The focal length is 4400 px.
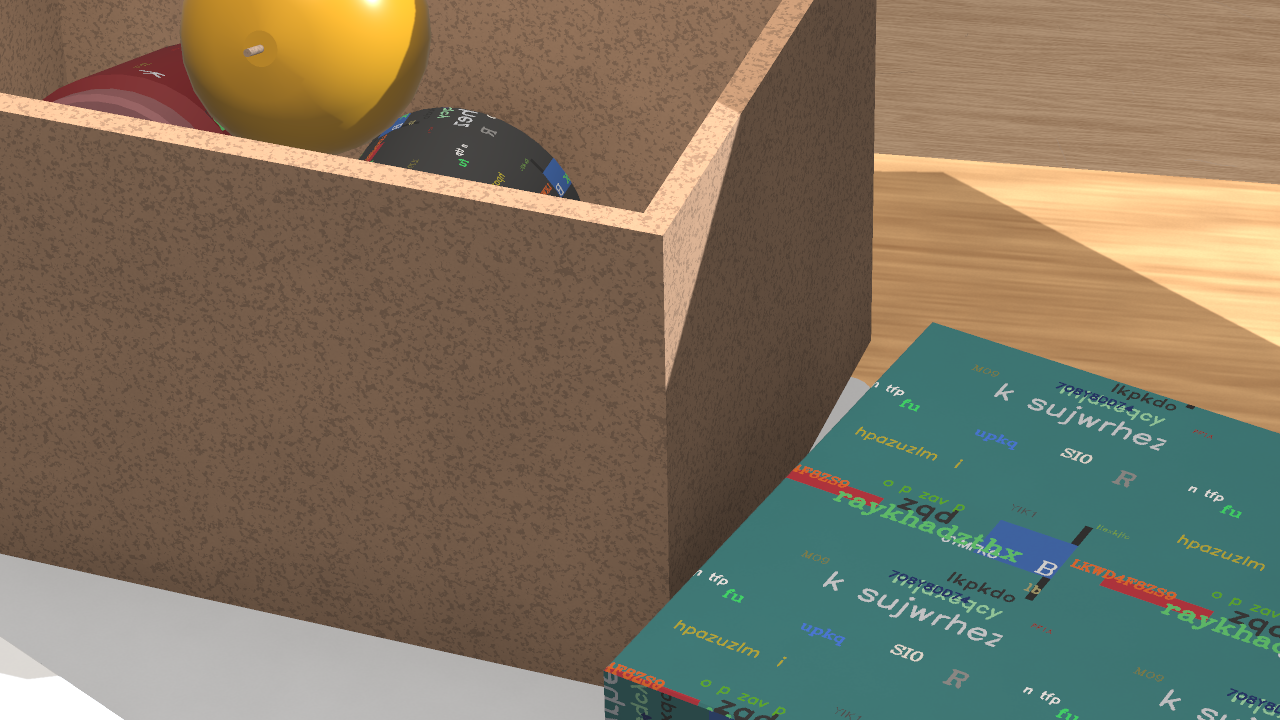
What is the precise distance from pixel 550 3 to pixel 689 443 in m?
0.206

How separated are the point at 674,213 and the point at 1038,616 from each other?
161 mm

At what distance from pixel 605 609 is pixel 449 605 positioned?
52 millimetres

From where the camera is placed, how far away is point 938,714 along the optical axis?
1.244 m

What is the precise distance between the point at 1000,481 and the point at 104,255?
0.911 ft

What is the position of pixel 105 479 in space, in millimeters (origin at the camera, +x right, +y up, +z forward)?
(-166, -37, 1364)

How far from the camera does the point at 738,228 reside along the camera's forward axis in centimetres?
130.6

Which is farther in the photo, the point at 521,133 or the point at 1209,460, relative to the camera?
the point at 521,133

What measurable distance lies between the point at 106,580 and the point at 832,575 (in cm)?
24.2

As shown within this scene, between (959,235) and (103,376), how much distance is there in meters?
0.341

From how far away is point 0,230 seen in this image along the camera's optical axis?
132.1 cm

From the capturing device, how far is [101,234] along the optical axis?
1307 mm

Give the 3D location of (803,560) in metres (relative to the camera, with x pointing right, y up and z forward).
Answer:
(0.048, -0.059, 1.303)

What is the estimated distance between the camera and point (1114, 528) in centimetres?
131.3

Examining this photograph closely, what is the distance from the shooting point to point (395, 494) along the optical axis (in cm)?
132.5

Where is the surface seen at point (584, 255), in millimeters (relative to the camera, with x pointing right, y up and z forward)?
(-16, 30, 1248)

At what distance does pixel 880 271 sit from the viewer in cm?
151.9

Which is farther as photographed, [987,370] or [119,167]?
[987,370]

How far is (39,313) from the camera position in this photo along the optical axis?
1334mm

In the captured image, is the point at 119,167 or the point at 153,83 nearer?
the point at 119,167

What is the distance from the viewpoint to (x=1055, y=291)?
1.507m
